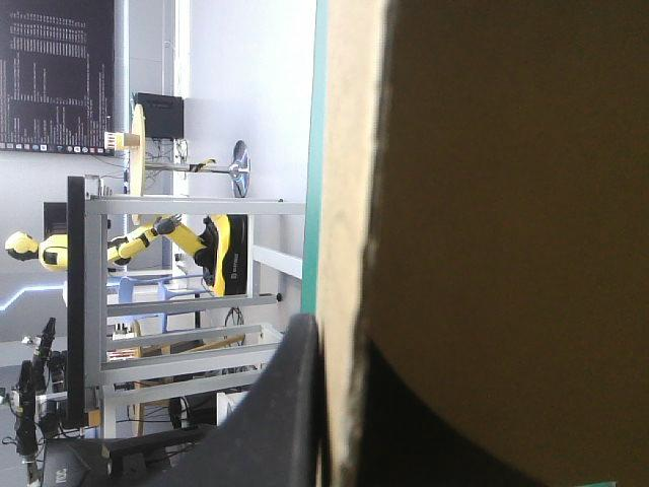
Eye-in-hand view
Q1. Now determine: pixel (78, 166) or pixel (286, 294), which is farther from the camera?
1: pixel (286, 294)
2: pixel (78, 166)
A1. 2

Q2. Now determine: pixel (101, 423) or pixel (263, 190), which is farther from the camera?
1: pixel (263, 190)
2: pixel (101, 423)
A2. 1

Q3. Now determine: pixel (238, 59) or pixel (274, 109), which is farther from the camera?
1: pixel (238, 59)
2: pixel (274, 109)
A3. 1

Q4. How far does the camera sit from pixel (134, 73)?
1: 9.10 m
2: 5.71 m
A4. 2

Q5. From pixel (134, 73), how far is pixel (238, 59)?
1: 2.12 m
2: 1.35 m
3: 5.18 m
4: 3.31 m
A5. 1

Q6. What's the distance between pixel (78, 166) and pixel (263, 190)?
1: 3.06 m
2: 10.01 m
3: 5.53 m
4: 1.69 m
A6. 1

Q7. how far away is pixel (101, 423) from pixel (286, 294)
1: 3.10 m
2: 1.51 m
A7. 2

